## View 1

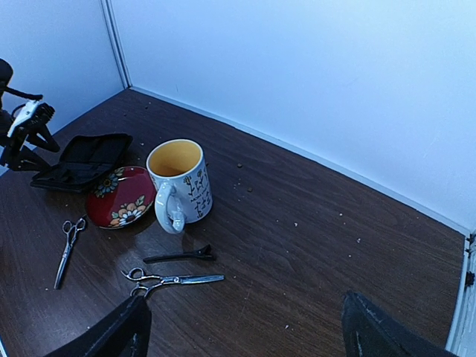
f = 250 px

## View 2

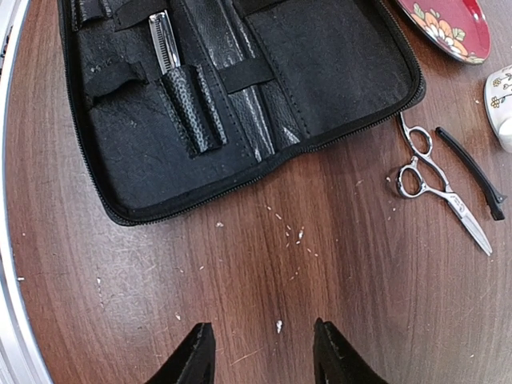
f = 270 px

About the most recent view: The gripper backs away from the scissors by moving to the left.
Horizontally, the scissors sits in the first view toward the left.
